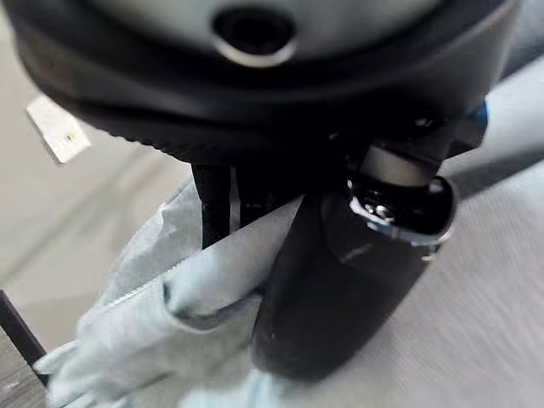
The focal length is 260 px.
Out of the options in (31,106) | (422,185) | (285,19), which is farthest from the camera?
(31,106)

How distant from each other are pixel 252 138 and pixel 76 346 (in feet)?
0.294

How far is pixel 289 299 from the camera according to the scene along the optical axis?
0.077 metres

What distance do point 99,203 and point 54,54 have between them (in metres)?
0.721

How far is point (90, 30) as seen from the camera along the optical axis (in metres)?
0.041

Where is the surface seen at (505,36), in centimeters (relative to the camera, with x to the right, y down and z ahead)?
(4.0, -3.2, 4.5)

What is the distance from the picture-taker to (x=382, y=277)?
0.061 metres

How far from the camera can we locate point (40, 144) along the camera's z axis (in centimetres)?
62.2

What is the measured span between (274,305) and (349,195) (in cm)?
4.3

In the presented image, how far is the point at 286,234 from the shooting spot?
0.080 meters

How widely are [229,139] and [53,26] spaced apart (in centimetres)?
3.6

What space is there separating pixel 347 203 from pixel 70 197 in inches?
31.09

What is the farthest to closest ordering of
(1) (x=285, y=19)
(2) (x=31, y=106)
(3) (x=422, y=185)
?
1. (2) (x=31, y=106)
2. (3) (x=422, y=185)
3. (1) (x=285, y=19)

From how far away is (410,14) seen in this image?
0.139 ft

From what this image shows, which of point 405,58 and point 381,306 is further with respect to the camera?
point 381,306

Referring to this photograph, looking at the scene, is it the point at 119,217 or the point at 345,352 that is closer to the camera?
the point at 345,352

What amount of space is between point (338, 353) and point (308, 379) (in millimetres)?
18

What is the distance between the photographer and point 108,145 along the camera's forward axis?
0.620 metres

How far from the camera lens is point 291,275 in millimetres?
75

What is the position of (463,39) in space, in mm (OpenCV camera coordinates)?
(30, -29, 43)

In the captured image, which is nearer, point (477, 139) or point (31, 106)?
point (477, 139)

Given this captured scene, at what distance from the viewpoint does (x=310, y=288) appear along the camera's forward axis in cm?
7.2

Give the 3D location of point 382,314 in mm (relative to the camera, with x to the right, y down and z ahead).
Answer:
(26, 27, 69)
